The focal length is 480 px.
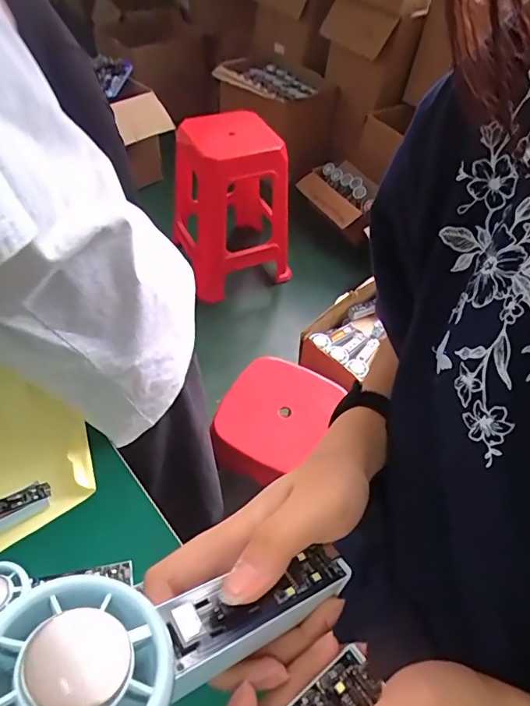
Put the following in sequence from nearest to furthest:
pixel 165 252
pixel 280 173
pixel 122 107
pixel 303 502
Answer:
pixel 303 502 → pixel 165 252 → pixel 280 173 → pixel 122 107

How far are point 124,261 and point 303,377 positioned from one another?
64.0 cm

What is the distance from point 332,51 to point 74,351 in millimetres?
2307

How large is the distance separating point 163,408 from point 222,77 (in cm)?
233.8

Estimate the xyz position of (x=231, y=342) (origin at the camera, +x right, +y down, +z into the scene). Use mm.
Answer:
(-122, -39, 1755)

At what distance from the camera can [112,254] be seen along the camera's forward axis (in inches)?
19.50

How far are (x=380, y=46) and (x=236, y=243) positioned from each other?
39.70 inches

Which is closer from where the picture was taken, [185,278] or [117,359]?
[117,359]

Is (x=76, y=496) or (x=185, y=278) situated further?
(x=185, y=278)

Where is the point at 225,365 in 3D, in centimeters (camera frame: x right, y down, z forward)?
(-14.0, 4.3, 170.1)

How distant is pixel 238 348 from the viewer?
1.76 meters

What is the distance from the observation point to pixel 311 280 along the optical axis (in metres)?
2.09

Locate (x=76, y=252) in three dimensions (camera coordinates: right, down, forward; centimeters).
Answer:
(-18.2, -9.7, 46.2)

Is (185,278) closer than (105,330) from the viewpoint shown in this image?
No

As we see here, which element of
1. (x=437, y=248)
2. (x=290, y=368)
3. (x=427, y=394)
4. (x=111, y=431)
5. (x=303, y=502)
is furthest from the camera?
(x=290, y=368)

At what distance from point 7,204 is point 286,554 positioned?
0.27 metres

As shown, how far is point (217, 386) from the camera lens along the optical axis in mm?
1613

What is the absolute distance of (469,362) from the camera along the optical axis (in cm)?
23.8

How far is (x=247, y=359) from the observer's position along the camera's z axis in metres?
1.79

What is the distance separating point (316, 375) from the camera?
1.10 m

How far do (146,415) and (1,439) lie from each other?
192 mm

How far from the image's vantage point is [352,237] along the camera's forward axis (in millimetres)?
1936

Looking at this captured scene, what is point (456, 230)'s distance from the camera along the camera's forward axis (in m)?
0.26
